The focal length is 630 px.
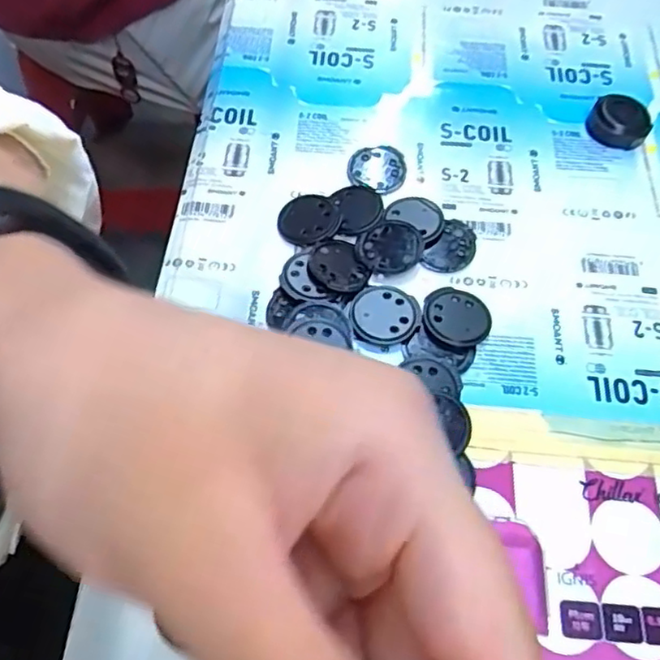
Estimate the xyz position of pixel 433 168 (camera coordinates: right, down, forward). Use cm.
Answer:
(5.3, -8.4, 32.5)

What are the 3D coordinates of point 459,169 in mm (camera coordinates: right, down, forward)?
(67, -83, 324)

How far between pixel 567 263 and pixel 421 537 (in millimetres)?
236

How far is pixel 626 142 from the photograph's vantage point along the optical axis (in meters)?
0.332

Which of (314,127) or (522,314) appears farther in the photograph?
(314,127)

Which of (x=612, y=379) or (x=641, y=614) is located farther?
(x=612, y=379)

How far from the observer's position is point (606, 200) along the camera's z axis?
0.316 metres

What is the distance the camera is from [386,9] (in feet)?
1.242

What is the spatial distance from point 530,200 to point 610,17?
0.154m

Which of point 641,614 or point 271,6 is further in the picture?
point 271,6

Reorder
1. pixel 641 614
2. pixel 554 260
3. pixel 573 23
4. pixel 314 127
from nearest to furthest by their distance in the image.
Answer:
pixel 641 614
pixel 554 260
pixel 314 127
pixel 573 23

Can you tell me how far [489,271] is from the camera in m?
0.294

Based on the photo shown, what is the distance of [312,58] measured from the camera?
1.186 ft

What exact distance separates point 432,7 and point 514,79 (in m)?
0.073

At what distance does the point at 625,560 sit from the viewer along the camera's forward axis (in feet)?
0.785

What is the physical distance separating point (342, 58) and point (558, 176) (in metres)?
0.141

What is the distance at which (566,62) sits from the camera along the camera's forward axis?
36.3cm

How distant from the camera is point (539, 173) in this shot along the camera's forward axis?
1.069ft

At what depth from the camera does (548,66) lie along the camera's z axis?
361mm

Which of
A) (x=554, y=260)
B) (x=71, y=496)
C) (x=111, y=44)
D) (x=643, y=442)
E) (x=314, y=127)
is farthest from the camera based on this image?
(x=111, y=44)

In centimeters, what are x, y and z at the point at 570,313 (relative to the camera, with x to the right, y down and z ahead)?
(10.9, -0.7, 28.6)

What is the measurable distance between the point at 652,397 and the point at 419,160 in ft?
0.520

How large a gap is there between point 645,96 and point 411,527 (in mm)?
336
